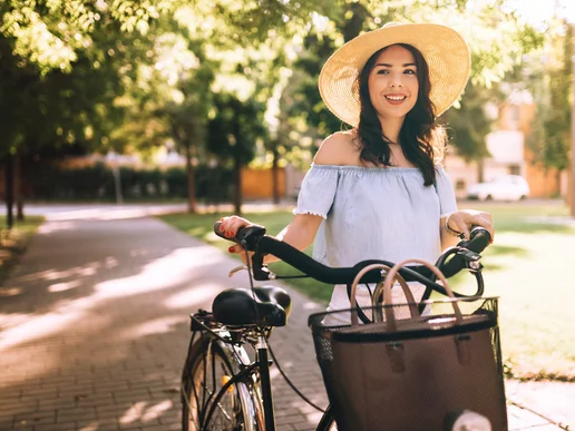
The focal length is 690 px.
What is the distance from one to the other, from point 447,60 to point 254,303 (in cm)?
123

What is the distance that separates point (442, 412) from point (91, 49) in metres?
9.22

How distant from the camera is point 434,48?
2.61 meters

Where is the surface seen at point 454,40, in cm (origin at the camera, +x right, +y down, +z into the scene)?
(64, -67, 264)

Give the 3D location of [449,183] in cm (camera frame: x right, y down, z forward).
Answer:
(62, -12, 263)

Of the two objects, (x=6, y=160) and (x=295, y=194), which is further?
(x=295, y=194)

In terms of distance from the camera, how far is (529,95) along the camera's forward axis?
40291 millimetres

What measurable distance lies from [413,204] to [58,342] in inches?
199

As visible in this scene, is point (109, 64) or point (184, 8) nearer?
point (184, 8)

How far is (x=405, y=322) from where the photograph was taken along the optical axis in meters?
1.77

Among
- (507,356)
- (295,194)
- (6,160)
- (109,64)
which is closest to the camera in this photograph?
(507,356)

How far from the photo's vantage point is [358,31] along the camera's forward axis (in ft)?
27.1

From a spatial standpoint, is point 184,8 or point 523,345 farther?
point 184,8

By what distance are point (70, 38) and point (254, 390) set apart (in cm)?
540

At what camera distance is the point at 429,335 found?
170cm

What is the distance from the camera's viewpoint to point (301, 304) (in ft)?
27.3

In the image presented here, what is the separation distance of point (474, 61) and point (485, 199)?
34309mm

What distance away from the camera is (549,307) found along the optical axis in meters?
7.46

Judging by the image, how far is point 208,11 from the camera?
8019 millimetres

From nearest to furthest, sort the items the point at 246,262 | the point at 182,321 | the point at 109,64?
the point at 246,262 < the point at 182,321 < the point at 109,64

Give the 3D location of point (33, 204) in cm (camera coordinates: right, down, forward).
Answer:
(-1404, -62, 3814)

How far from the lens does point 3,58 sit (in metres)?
12.5

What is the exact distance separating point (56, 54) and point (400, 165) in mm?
5012
